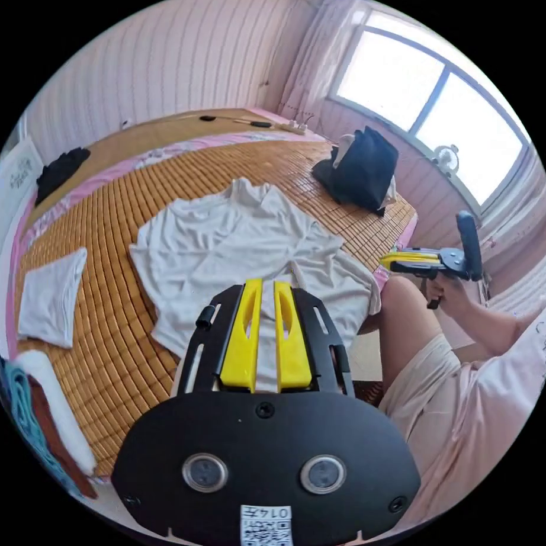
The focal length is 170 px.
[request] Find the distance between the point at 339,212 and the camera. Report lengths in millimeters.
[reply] 548 millimeters.
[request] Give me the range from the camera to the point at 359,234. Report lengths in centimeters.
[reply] 51.8 centimeters.
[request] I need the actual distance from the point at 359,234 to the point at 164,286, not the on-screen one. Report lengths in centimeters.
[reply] 57.8 centimeters.
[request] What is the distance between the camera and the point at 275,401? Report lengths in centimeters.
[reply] 4.7 centimeters.
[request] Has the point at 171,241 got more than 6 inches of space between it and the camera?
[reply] Yep.
